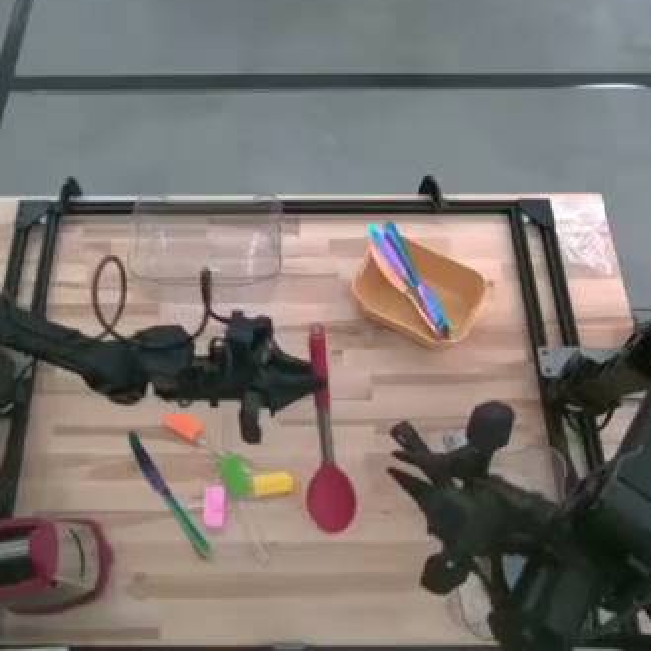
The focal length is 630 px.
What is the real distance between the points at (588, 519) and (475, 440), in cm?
11.4
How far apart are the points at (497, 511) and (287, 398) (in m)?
0.287
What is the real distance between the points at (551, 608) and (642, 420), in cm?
18.4
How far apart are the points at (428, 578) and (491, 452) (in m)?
0.136
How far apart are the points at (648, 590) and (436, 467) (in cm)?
19.1
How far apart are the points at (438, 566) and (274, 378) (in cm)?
26.4
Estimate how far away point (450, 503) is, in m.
0.534
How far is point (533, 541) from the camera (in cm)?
54.0
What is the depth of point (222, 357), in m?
0.736
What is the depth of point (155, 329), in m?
0.714
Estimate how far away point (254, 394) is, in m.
0.706
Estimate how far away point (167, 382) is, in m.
0.724
